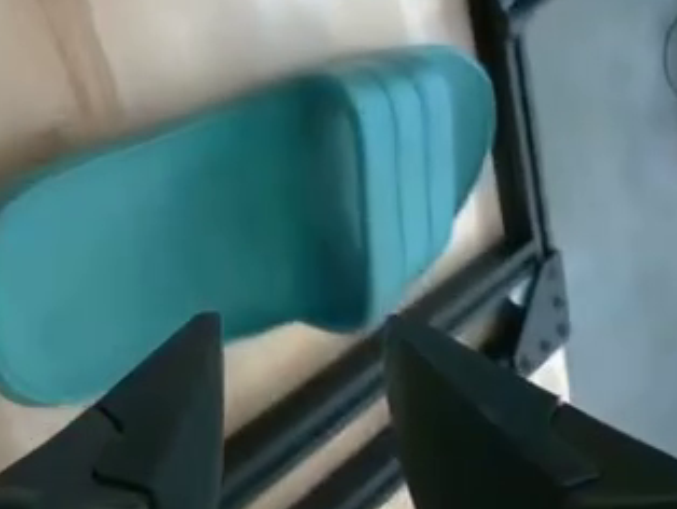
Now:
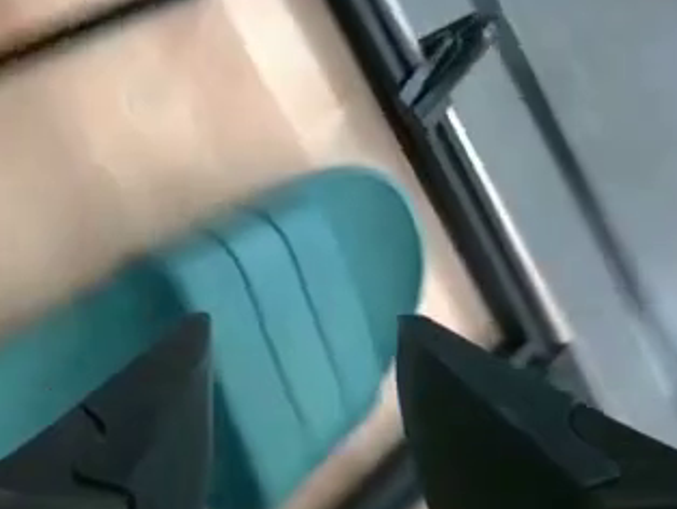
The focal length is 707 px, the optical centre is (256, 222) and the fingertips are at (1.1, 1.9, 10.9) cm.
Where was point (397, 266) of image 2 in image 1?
[476, 148]
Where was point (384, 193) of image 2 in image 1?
[480, 82]
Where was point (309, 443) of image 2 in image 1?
[403, 270]
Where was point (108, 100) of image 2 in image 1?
out of view
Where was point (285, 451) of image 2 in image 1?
[390, 270]
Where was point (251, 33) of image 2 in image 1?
out of view
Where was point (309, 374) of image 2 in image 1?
[413, 213]
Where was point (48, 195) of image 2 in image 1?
[202, 5]
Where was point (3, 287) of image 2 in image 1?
[156, 82]
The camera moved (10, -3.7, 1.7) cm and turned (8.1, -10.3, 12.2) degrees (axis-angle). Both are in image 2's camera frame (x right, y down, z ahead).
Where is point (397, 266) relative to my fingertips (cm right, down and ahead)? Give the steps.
In image 1: (476, 148)
Lens distortion: small
Corrected for the turn = (476, 148) rotated by (-8.1, 10.3, -12.2) degrees = (610, 184)
Disparity in x = 610 - 397 = 213 px
Pixels from centre = 610 - 256 = 354 px
Depth = (focal length * move right - pixels from centre * move ahead) / disparity = (707 * 10 - 354 * 1.7) / 213 = (7070 - 601.8) / 213 = 6468.2 / 213 = 30.4 cm
Right of the camera = (x - centre x) * depth / focal length = (397 - 256) * 30.4 / 707 = 6.1 cm
Down from the camera = (y - centre y) * depth / focal length = (266 - 222) * 30.4 / 707 = 1.9 cm
From the fingertips = (right, down, depth) - fingertips = (6.1, 1.9, 30.4) - (1.1, 1.9, 10.9) = (5.0, 0.0, 19.5) cm
Would closing now pinch that exact spot? no
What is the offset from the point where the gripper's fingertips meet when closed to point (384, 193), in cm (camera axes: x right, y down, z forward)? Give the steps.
In image 1: (480, 82)
Lens distortion: small
Corrected for the turn = (480, 82) rotated by (-8.1, 10.3, -12.2) degrees = (595, 117)
Disparity in x = 595 - 384 = 211 px
Pixels from centre = 595 - 256 = 339 px
Depth = (focal length * move right - pixels from centre * move ahead) / disparity = (707 * 10 - 339 * 1.7) / 211 = (7070 - 576.3) / 211 = 6493.7 / 211 = 30.8 cm
Right of the camera = (x - centre x) * depth / focal length = (384 - 256) * 30.8 / 707 = 5.6 cm
Down from the camera = (y - centre y) * depth / focal length = (193 - 222) * 30.8 / 707 = -1.3 cm
From the fingertips = (right, down, depth) - fingertips = (5.6, -1.3, 30.8) - (1.1, 1.9, 10.9) = (4.5, -3.2, 19.9) cm
Would closing now pinch that exact spot? no
